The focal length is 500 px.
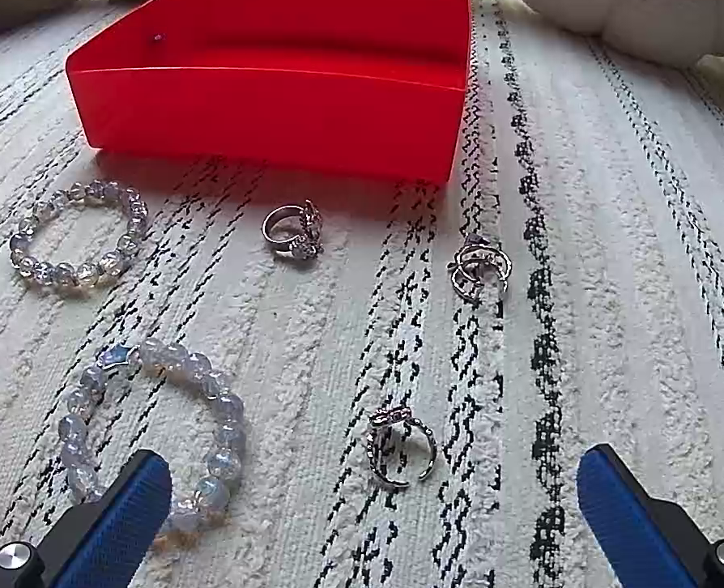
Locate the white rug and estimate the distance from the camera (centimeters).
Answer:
(658,270), 20.5 centimeters

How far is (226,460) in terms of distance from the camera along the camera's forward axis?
0.14 m

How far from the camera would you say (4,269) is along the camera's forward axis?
192 millimetres

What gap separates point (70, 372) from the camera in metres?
0.16

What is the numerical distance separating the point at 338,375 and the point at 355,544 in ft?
0.19

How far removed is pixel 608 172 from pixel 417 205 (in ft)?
0.40

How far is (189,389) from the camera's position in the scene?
0.16 meters

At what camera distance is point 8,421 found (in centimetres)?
14.5

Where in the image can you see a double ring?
[480, 266]

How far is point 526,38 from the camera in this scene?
38.8 cm

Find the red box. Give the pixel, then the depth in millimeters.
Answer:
[278,125], 218 millimeters

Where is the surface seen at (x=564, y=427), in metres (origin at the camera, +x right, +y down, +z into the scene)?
(0.068, 0.045, 0.154)

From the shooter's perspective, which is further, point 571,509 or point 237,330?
point 237,330

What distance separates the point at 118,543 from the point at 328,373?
0.10 metres

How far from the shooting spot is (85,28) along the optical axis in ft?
1.35

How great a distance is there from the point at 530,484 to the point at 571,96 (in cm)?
28.2

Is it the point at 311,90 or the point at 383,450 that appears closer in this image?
the point at 383,450

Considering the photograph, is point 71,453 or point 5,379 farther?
point 5,379

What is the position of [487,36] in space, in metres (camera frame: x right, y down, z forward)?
(0.107, -0.222, 0.379)

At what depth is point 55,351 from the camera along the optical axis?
16.6 centimetres

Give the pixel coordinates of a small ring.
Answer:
[401,446]
